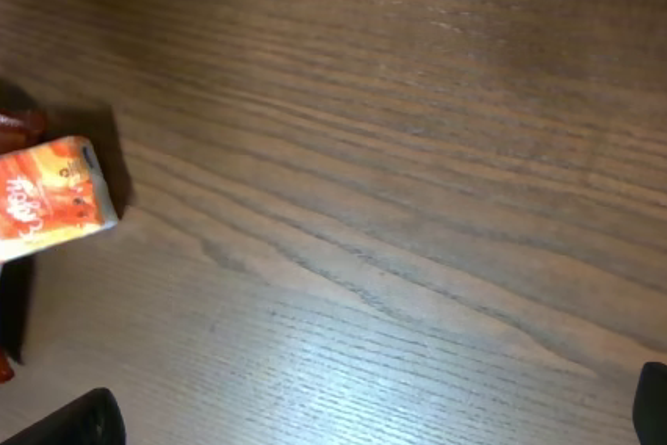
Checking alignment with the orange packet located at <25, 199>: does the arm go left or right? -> Left, judging by the image.
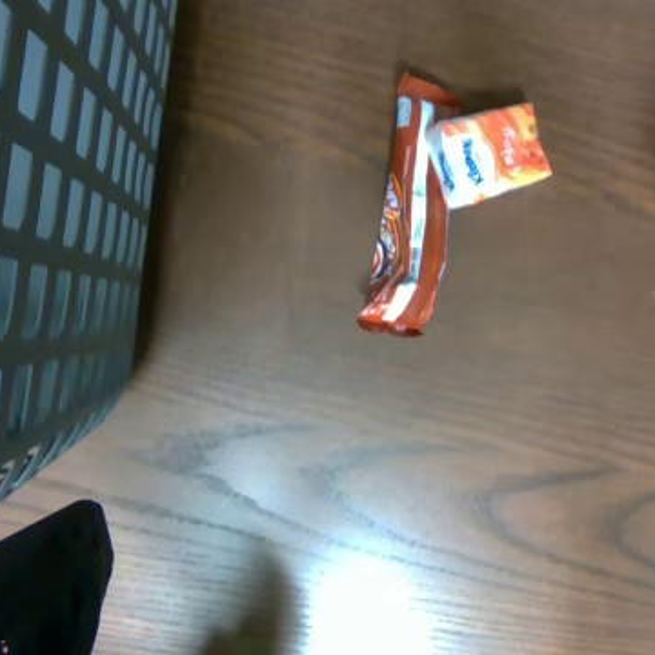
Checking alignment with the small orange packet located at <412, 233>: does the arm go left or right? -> Right, judging by the image.
